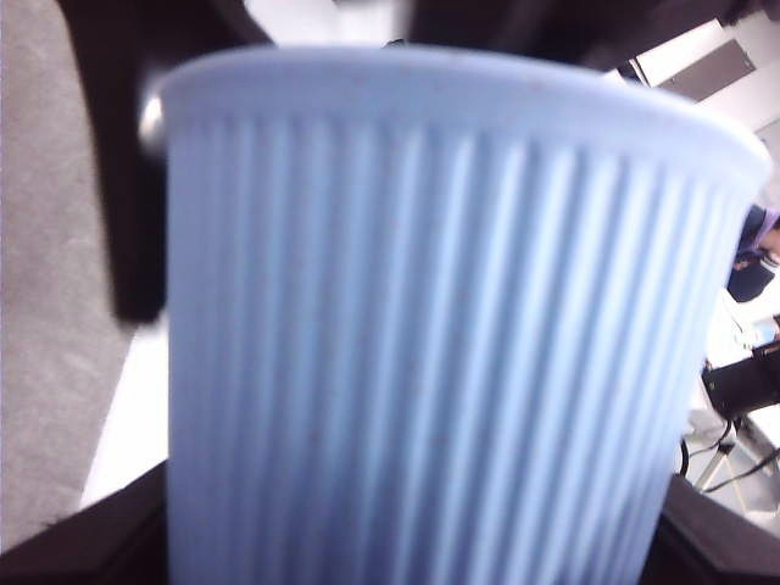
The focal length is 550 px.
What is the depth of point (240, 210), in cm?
6.2
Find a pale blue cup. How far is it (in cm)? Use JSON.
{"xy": [447, 261], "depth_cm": 5.7}
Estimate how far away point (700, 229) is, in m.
0.063
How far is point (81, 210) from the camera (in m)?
0.298
